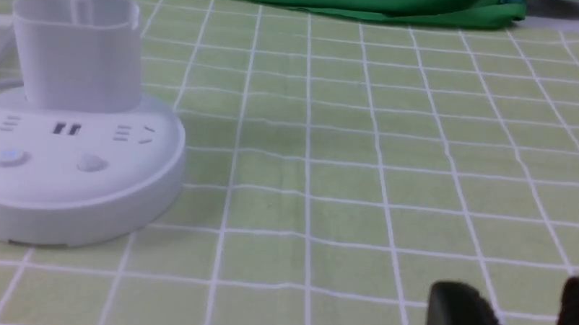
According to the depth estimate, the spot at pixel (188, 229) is 15 inches from the camera.
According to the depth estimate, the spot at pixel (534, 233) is 16 inches from the camera.
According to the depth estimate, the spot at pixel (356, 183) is 17 inches from the camera.
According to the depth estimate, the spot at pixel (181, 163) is 15 inches from the camera.
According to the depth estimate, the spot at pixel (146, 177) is 14 inches from the camera.
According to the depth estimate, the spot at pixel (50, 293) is 13 inches from the camera.
